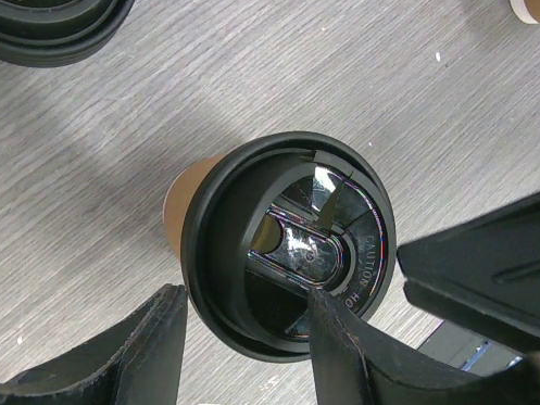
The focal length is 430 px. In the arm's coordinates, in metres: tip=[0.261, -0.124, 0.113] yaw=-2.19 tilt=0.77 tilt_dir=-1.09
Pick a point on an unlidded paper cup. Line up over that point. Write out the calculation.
Unlidded paper cup: at (538, 1)
Going straight down, the gripper lands at: (245, 295)
Gap right in the picture: about 0.257 m
Gap up in the picture: about 0.155 m
Picture right, in the arm's axes = (cos(yaw), sin(yaw)) = (cos(-2.19), sin(-2.19)) = (-0.580, -0.814)
Picture up, in the arm's axes = (-sin(yaw), cos(yaw)) = (0.814, -0.580)
Move = gap right * picture right + gap up * picture up = 0.257 * (-0.580, -0.814) + 0.155 * (0.814, -0.580) = (-0.023, -0.299) m
Goal = tip + move = (0.261, -0.124) + (-0.023, -0.299) = (0.238, -0.423) m
Distance to move = sqrt((-0.023)^2 + (-0.299)^2) = 0.300 m
Lined up before moving (within 0.02 m)? 0.300 >= 0.02, so no
